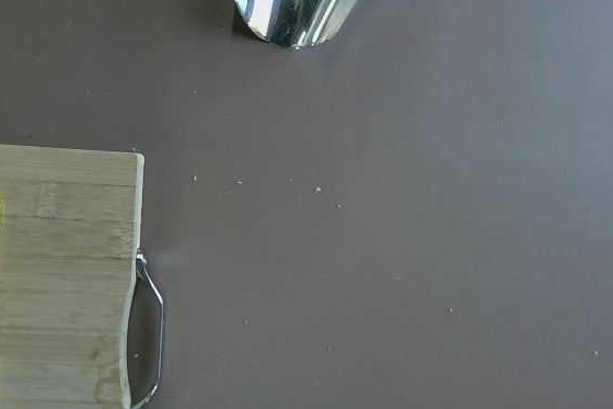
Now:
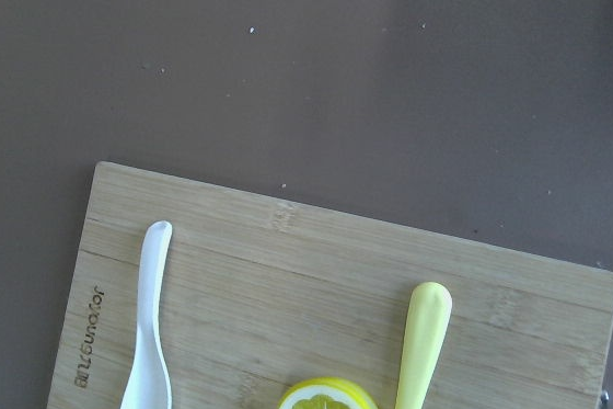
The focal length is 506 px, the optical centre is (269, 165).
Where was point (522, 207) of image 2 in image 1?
[66, 109]
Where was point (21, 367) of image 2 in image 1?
out of view
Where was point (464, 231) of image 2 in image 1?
[18, 139]
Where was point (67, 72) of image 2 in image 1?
out of view
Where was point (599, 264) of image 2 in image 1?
[134, 149]
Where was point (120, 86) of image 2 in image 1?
out of view
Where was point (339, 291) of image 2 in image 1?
out of view
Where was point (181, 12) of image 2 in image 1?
out of view
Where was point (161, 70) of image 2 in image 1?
out of view
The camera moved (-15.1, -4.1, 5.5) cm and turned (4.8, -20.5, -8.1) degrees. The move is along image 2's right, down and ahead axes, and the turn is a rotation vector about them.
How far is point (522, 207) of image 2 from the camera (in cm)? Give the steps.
Match in image 1: (66, 109)
Lens distortion: small
With the camera's turn undone = (66, 109) rotated by (-4.8, 20.5, 8.1) degrees = (263, 141)
Disparity in x = 263 - 522 = -259 px
Pixels from centre = 263 - 269 = -6 px
Depth = (focal length * move right - pixels from centre * move ahead) / disparity = (506 * (-15.1) - (-6) * 5.5) / (-259) = (-7640.6 - (-33)) / (-259) = -7607.6 / (-259) = 29.4 cm
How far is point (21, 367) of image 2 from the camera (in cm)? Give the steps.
Match in image 1: out of view, so can't triangulate
Depth by eye ≈ 38.5 cm
